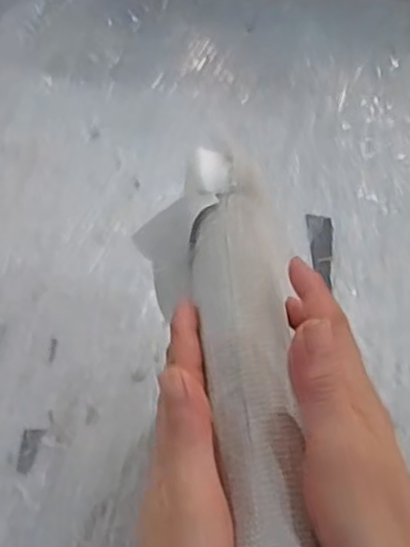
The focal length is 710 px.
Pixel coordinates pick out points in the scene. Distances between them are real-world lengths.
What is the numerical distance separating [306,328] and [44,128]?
79.1cm

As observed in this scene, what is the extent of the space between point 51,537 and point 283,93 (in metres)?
0.674

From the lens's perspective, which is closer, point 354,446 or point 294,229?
point 354,446

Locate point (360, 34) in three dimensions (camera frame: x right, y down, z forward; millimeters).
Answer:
(248, -381, 1098)

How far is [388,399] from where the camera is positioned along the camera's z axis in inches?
32.12

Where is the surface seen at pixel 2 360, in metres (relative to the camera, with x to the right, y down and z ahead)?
(-0.246, 0.103, 0.874)

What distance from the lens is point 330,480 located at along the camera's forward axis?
33.4 cm

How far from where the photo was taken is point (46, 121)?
3.435 ft

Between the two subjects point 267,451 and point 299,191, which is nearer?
point 267,451

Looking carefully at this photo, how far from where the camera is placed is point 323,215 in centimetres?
94.7

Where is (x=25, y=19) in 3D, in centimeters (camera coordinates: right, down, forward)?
(-29.9, -42.5, 114.8)

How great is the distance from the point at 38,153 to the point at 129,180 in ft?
0.472

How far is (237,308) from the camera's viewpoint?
1.343 ft

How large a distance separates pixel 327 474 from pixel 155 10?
98.4 centimetres

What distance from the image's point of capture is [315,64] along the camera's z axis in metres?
1.074

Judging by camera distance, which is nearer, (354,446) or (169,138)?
(354,446)

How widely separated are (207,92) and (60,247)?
337 mm

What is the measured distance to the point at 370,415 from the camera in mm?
355

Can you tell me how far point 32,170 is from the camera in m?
1.006

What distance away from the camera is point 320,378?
13.53 inches

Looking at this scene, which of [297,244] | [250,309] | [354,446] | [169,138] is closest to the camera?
[354,446]

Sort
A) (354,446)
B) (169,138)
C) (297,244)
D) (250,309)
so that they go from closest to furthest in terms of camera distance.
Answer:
(354,446), (250,309), (297,244), (169,138)

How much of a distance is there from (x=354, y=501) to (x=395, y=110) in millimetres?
788
